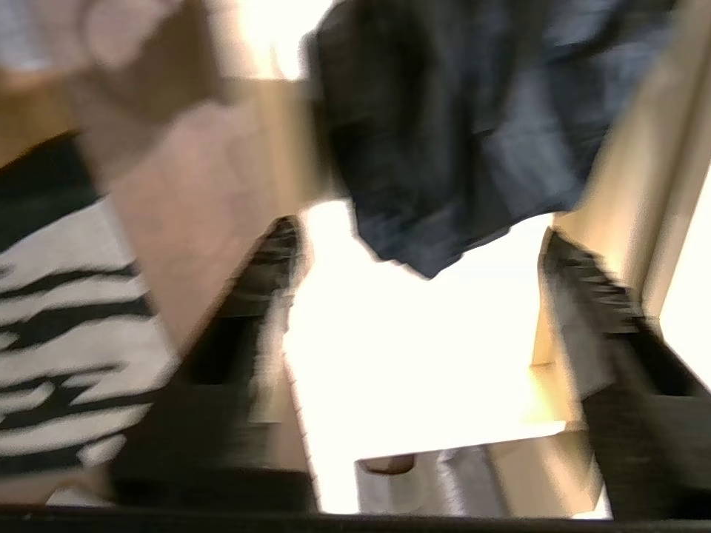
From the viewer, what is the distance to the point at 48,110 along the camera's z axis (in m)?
0.56

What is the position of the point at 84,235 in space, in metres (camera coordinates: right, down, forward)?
(-0.359, -0.041, 0.649)

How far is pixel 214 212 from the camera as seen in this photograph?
0.65 meters

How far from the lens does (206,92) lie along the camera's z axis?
0.57 m

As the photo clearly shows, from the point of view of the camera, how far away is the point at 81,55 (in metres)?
0.54

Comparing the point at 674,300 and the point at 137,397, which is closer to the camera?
the point at 674,300

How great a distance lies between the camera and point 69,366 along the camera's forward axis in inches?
30.01

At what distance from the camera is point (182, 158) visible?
24.00 inches

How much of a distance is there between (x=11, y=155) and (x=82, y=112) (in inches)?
4.16

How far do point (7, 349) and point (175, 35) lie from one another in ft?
1.76

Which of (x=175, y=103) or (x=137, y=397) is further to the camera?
(x=137, y=397)

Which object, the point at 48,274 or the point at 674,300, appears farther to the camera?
the point at 48,274

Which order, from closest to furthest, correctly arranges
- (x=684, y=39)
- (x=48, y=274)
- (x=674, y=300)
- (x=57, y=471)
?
(x=684, y=39) → (x=674, y=300) → (x=48, y=274) → (x=57, y=471)

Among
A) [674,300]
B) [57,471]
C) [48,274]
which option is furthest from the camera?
[57,471]

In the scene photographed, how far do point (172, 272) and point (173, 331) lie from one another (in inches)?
4.31

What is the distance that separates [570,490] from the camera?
0.32 m

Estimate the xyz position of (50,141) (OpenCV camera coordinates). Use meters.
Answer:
(-0.361, -0.149, 0.583)

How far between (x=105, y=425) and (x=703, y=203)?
91.7 centimetres

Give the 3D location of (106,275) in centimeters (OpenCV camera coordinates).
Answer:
(-34.8, 1.2, 68.4)

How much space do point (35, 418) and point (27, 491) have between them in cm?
21.4

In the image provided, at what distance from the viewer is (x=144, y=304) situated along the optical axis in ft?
2.35

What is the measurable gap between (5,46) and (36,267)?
282 mm

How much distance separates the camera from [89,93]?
55.9 cm
